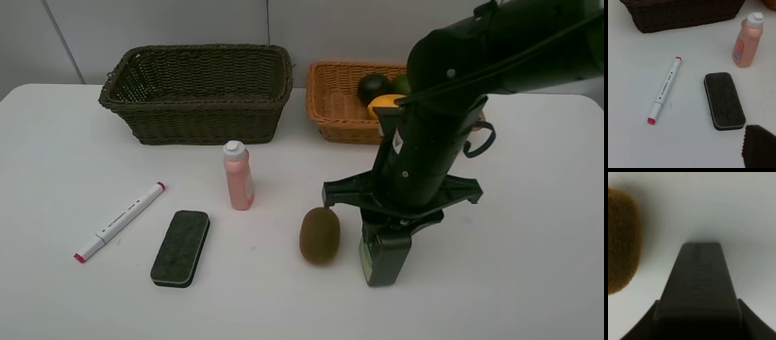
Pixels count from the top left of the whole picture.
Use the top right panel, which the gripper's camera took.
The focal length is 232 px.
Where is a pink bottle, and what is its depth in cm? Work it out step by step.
Location: (747, 41)
Edges: (738, 35), (759, 42)
Apparent span = √((759 - 738)² + (42 - 35)²) = 22 px
True span ≈ 4.0 cm
Depth = focal length · true span / apparent span = 232 · 4.0 / 22 = 42.2 cm
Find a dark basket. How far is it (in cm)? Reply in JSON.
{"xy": [687, 6], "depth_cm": 50.2}
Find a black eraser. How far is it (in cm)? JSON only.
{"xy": [724, 101], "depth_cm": 42.3}
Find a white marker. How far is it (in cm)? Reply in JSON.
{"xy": [665, 91], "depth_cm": 44.8}
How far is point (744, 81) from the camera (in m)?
0.470
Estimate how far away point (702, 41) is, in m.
0.538
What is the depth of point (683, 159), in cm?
38.0
